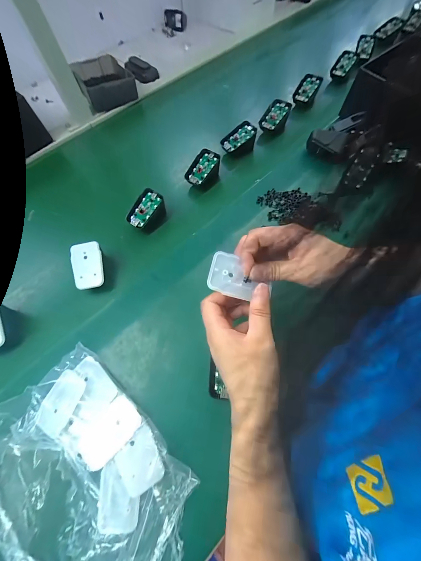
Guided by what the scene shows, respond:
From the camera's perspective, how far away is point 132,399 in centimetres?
29.0

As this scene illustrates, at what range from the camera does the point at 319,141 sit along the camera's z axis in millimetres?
434

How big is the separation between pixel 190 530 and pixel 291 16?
1267 mm

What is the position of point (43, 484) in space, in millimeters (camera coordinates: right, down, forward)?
(-182, 221, 254)

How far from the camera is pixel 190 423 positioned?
0.931 ft

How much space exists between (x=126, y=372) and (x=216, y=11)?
3.218 feet

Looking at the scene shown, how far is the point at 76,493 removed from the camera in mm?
250

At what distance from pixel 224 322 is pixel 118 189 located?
66.8 centimetres

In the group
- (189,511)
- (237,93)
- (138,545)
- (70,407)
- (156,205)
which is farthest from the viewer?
(237,93)

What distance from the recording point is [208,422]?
289 mm

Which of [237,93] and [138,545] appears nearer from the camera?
[138,545]

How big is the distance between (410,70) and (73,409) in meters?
0.90

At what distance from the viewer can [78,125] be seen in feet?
1.78

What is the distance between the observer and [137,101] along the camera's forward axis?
563mm

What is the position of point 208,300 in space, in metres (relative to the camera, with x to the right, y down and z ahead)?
(-0.002, 0.021, 0.236)

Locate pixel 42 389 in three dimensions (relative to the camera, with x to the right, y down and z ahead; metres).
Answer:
(-0.198, 0.128, 0.275)

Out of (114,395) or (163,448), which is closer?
(163,448)

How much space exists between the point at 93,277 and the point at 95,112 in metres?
0.44

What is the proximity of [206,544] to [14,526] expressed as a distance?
20.0 centimetres

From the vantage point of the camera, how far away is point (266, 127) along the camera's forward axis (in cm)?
49.5

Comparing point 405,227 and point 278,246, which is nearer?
point 278,246

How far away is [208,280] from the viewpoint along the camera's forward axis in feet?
0.79

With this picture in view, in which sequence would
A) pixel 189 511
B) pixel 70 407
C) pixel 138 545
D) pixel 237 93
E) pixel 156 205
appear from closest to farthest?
pixel 138 545 → pixel 189 511 → pixel 70 407 → pixel 156 205 → pixel 237 93
